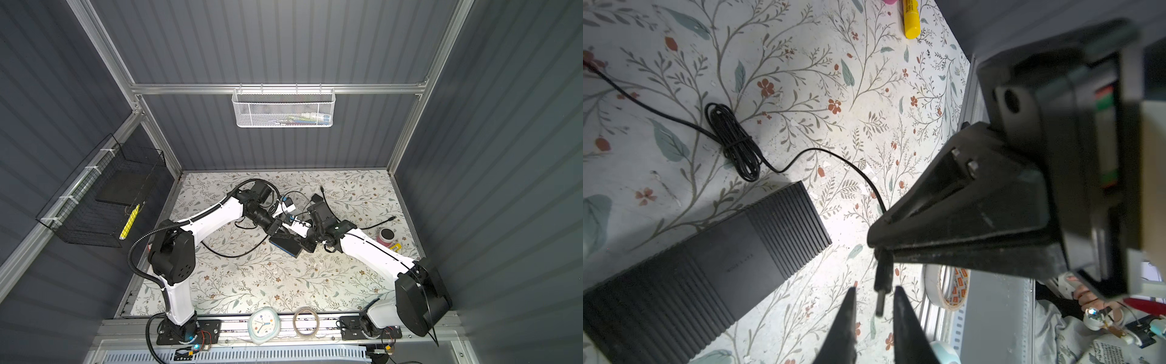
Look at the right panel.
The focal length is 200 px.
The along-axis distance from the fingertips to the ribbed black switch at 709,262 works out to 4.3 cm.
From the end effector fingertips to the plug at 883,276 it is 1.3 cm.
Measured sideways from the fingers, the position of the ribbed black switch at 709,262 is 11.3 cm to the left.
